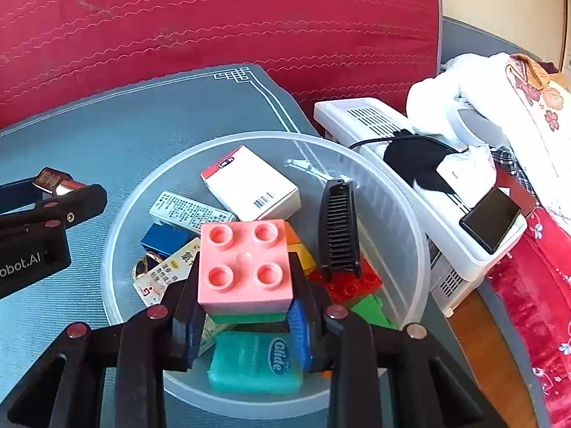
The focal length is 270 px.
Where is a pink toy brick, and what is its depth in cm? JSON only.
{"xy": [244, 266], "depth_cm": 9.0}
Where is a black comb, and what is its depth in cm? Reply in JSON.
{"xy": [338, 242], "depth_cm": 16.1}
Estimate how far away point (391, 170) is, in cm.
43.2
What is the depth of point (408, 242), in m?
0.17
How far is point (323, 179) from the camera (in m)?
0.24
